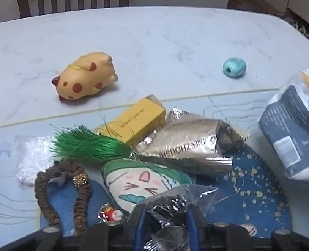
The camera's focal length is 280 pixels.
Q1. If I'm looking through this camera, how far away is the green cartoon pouch near x=137, y=181?
A1. 8.6in

Q2. Report the depth value at the spot at pixel x=113, y=4.
A2. 41.7in

Q3. How much distance separates the camera from the printed mat near x=255, y=186?
A3. 10.7in

Q4. The spot at pixel x=280, y=26 — depth?
A4. 22.4in

Q5. How far into the scene is the spot at pixel x=125, y=19, counting from the camera?
A5. 19.8in

Q6. Distance of the marble table near x=160, y=39 from the lens?
A6. 18.1in

Q7. How far from the camera would you say the spot at pixel x=156, y=210 is?
A7. 5.8in

Q8. What's the distance to the spot at pixel x=181, y=19 from the camera position?
A8. 20.5in

